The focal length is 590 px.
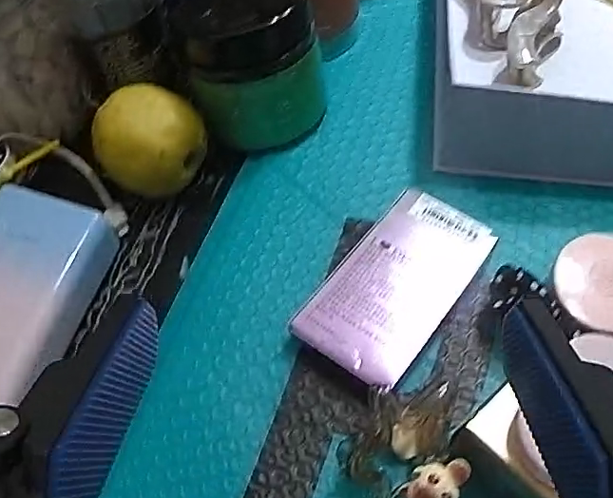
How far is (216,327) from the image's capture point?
256 mm

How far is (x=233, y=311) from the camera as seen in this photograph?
260 millimetres

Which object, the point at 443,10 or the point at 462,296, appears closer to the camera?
the point at 462,296

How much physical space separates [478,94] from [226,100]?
0.402 feet

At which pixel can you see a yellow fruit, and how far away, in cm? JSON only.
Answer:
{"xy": [146, 139], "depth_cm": 26.5}

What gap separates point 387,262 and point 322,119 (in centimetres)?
10.9

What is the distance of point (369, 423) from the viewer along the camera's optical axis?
0.22 metres

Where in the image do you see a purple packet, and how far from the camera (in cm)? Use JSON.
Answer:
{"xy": [392, 310], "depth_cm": 23.7}

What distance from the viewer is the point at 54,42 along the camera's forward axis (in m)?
0.28

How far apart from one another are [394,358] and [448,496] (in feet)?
0.20

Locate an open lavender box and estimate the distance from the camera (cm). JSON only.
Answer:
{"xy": [611, 154], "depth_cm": 26.3}

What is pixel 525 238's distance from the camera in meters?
0.27

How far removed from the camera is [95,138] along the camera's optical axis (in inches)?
10.70

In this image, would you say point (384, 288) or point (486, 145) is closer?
point (384, 288)

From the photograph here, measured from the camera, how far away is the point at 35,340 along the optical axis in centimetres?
22.7

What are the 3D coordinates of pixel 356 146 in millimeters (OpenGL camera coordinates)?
(27, 54, -308)

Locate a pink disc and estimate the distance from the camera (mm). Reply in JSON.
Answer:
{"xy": [603, 281], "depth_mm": 230}

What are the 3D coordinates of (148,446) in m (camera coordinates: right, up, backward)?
(-0.065, -0.083, -0.227)

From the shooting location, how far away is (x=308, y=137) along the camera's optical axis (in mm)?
315

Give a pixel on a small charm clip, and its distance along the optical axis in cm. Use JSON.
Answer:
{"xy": [426, 486], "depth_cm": 18.0}

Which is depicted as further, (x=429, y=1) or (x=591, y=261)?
(x=429, y=1)

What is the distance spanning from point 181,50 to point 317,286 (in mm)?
131

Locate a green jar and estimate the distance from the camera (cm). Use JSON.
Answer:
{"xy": [255, 67], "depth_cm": 26.6}
